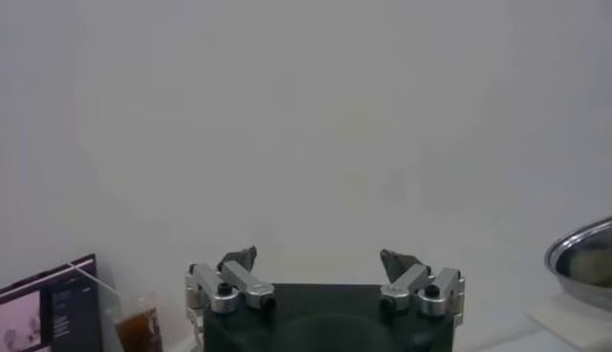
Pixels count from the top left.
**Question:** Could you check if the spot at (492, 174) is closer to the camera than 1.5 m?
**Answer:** yes

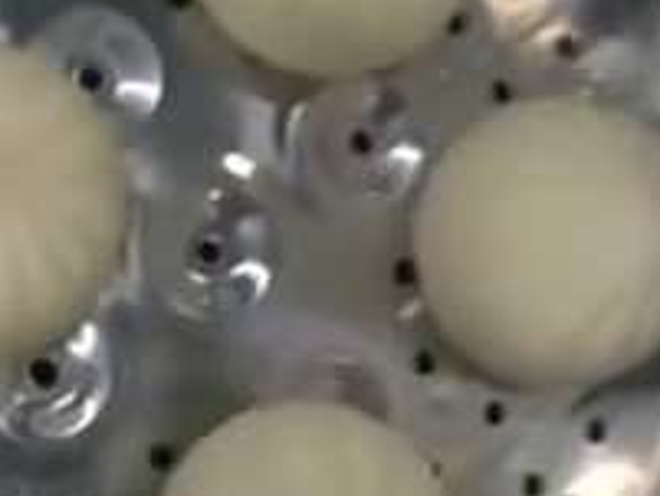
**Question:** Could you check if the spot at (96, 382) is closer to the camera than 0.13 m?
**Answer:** no

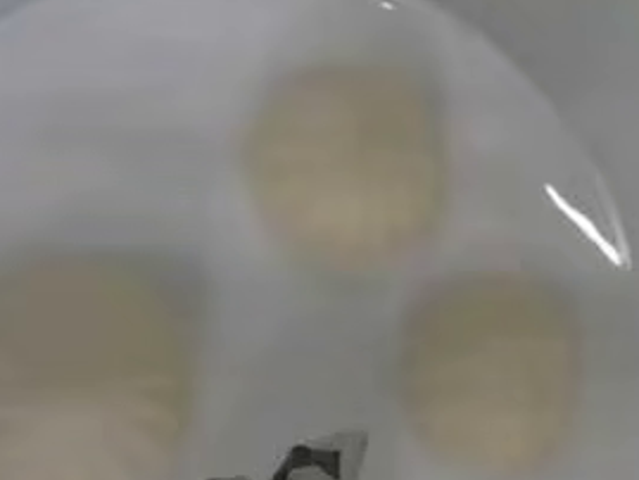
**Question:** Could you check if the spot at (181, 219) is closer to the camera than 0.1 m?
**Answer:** no

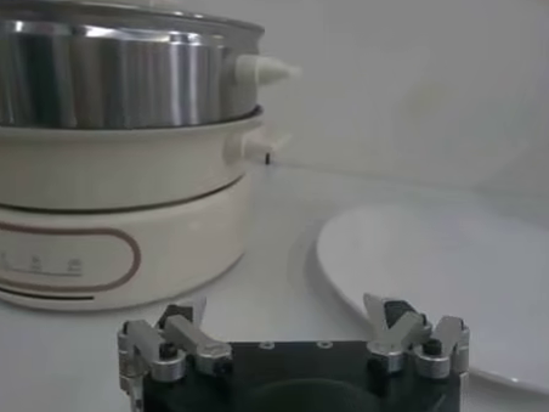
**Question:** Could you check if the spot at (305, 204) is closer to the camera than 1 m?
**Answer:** yes

